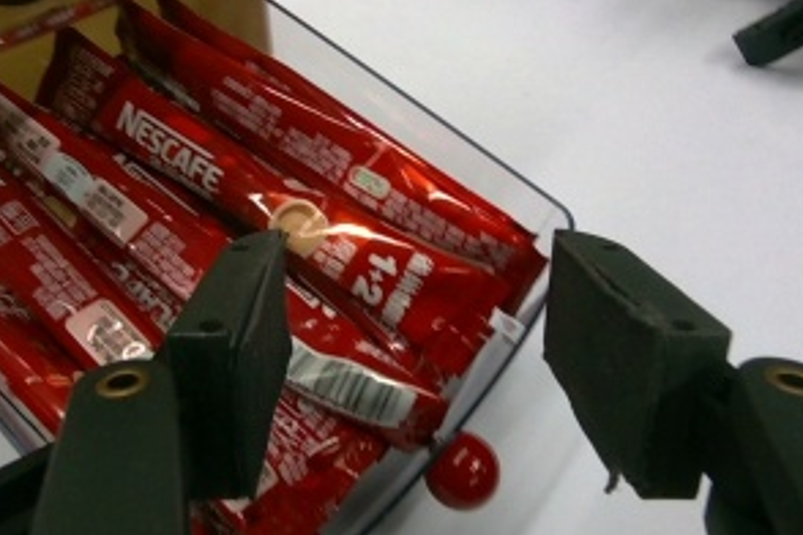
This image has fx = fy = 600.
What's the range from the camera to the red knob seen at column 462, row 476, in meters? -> about 0.131 m
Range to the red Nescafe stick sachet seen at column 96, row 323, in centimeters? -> about 12.8 cm
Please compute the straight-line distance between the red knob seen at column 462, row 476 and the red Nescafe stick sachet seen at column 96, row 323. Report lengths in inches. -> about 3.4 in
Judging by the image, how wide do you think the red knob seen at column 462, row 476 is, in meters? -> about 0.016 m
